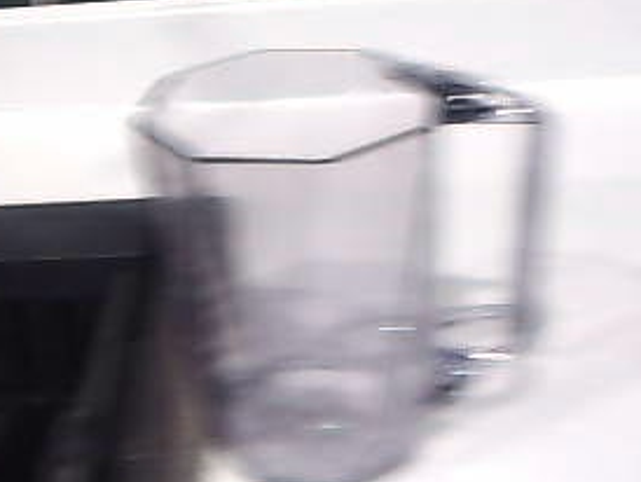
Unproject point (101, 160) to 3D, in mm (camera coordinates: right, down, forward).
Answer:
(-103, -38, 494)

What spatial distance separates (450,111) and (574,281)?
0.433 feet

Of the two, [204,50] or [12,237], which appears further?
[204,50]

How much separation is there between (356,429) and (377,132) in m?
0.08

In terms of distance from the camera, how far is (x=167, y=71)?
53.5 cm

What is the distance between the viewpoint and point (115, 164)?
0.49m

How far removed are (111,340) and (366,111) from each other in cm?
14.2

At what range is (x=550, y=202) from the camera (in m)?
0.44

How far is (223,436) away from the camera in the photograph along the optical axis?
0.999 feet

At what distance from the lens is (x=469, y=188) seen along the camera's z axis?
45.3cm

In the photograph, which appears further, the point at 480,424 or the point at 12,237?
the point at 12,237

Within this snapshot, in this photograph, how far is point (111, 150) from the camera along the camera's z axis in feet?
1.65

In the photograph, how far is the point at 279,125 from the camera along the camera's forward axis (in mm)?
274

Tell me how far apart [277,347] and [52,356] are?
7.32 inches

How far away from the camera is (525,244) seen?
15.97 inches

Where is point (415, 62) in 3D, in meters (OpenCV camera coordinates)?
(0.048, -0.090, 0.536)

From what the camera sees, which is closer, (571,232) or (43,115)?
(571,232)

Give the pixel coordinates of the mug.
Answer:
(345,263)
